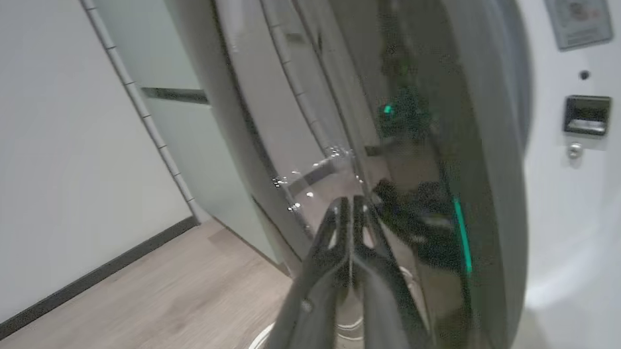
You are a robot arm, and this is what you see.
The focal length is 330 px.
**What's the distance from my viewpoint to the point at (33, 171)? Roughly is fine.**
107 centimetres

**Can you tell how far the point at (4, 110) is from the camera? Roughly is fine.**
101 centimetres

**For my depth test, please say which of the point at (226, 340) and the point at (30, 126) is the farther object.**
the point at (30, 126)

**Work out how far the point at (4, 162) is from the point at (30, 126). Roughly is fine.**
13 centimetres

**Distance between the point at (33, 171) and the point at (69, 232) please
Roughly is fine.**
23 centimetres

**Please tell me the depth of the point at (4, 162) as seen from the camera. Roughly is fine.**
103 centimetres

**If I'm looking through this camera, how far away is the point at (69, 232)? Roughly is fine.**
116 centimetres

